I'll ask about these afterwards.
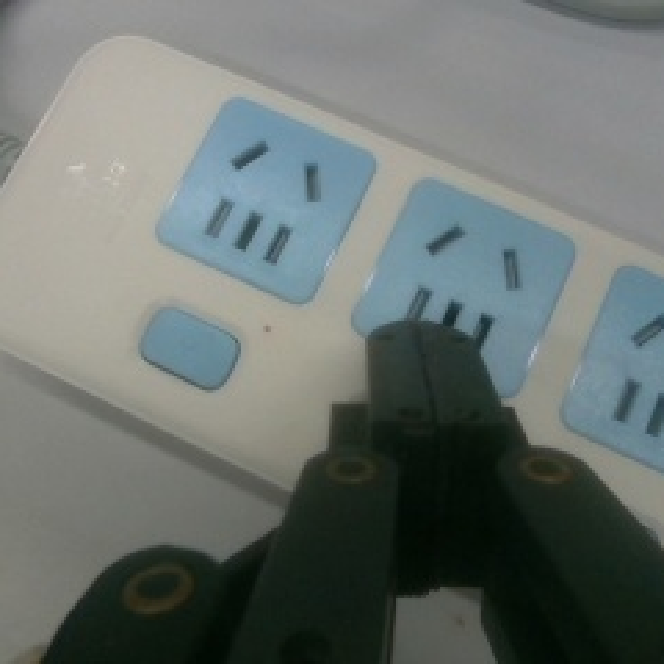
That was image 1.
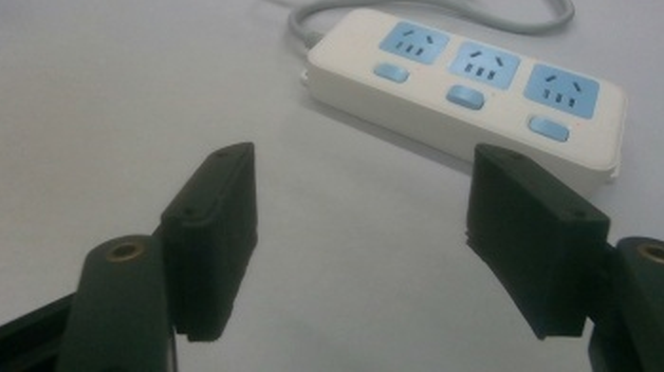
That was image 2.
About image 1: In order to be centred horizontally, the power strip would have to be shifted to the right.
